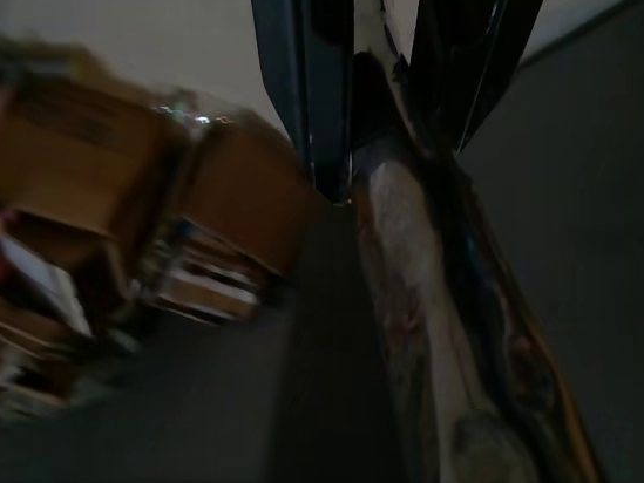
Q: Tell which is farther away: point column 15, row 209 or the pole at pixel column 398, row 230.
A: Point column 15, row 209
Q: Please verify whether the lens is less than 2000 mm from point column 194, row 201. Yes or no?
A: Yes
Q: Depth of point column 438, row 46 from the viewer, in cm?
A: 7.1 cm
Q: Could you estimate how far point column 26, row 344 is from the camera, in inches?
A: 37.2 in
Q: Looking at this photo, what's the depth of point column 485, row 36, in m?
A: 0.069 m
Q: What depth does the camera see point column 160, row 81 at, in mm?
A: 993 mm
